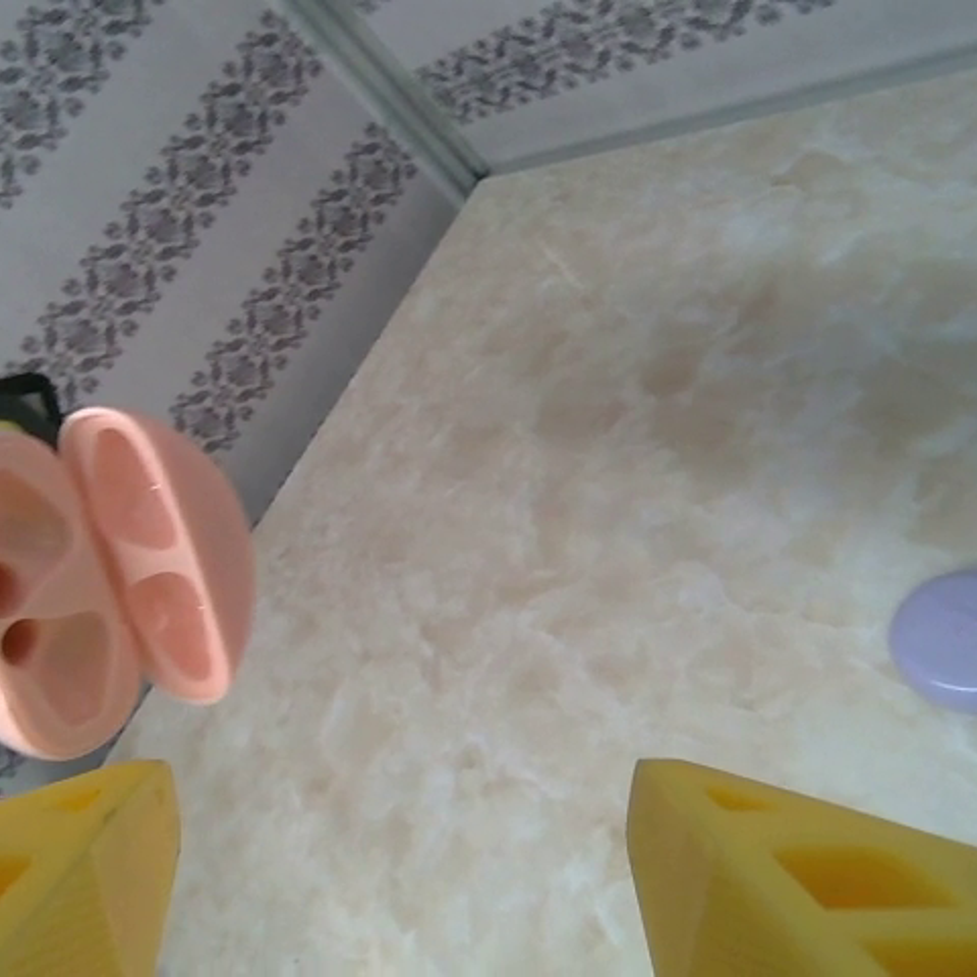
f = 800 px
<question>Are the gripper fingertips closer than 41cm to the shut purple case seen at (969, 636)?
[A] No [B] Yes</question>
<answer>B</answer>
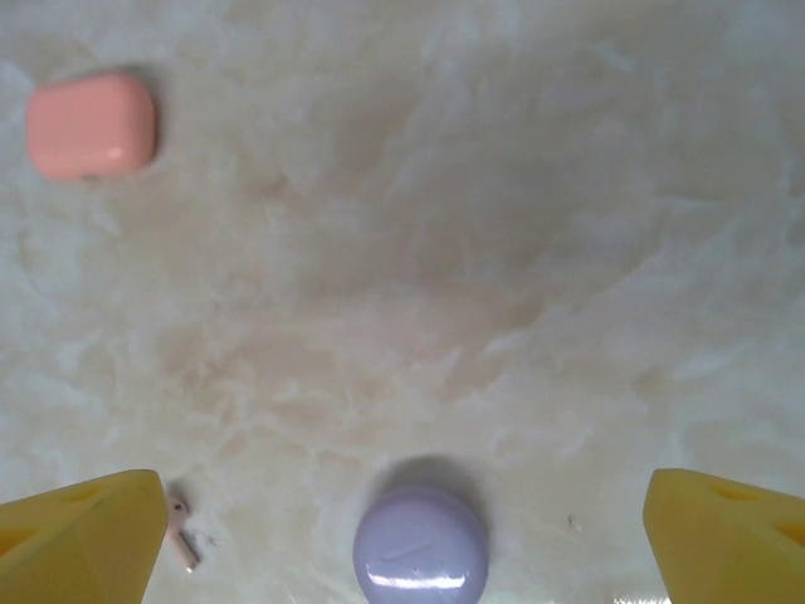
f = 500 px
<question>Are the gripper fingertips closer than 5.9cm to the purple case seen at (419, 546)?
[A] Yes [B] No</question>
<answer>B</answer>
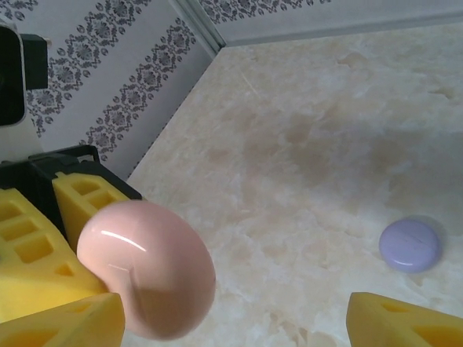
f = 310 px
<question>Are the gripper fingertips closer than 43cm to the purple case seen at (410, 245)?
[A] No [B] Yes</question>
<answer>B</answer>
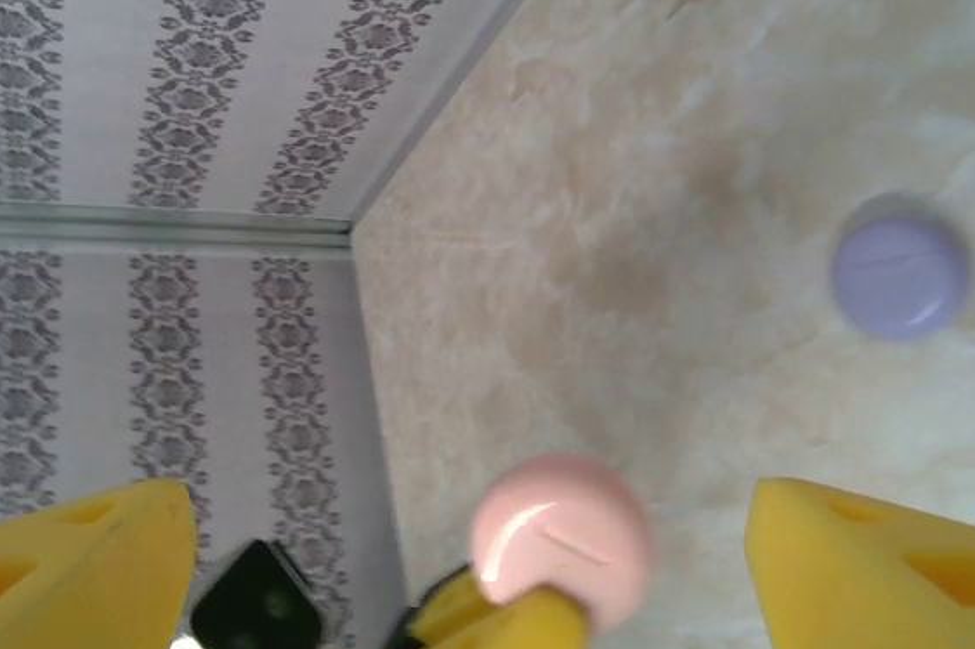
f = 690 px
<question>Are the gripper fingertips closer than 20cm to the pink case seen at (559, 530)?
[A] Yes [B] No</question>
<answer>A</answer>
